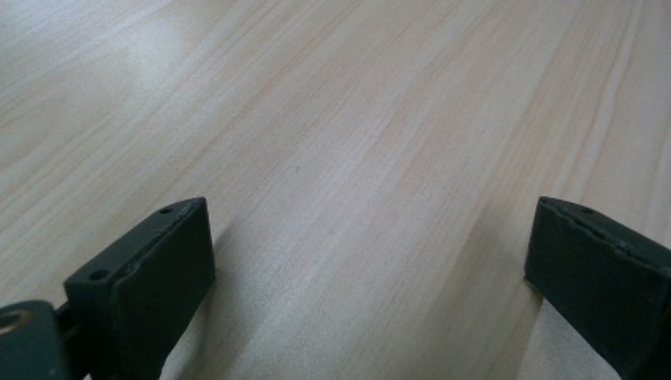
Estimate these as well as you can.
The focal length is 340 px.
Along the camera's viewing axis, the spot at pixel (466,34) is 5.7 in out.
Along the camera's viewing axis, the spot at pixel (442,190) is 4.4 in out.
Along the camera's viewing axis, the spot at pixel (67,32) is 5.8 in out.
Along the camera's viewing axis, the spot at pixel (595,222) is 2.8 in out.
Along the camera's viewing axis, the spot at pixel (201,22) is 5.9 in out.
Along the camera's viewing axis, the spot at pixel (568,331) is 3.6 in out.
